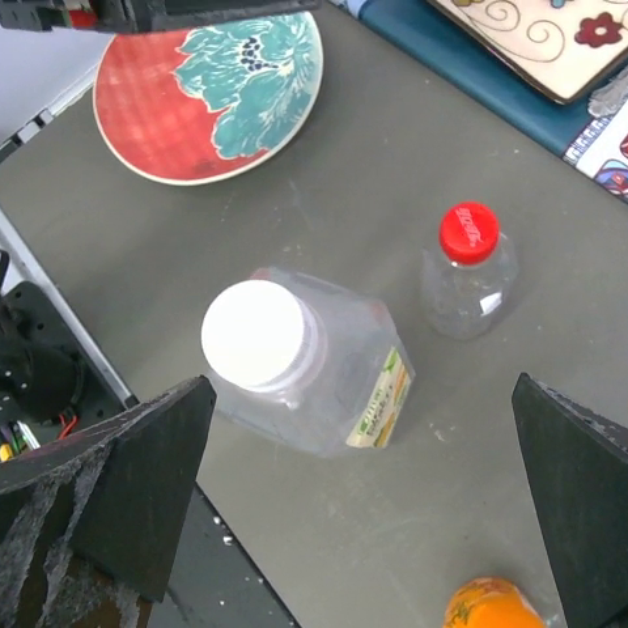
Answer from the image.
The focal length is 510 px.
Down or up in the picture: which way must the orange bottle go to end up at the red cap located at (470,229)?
Up
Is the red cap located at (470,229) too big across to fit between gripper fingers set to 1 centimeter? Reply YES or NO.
YES
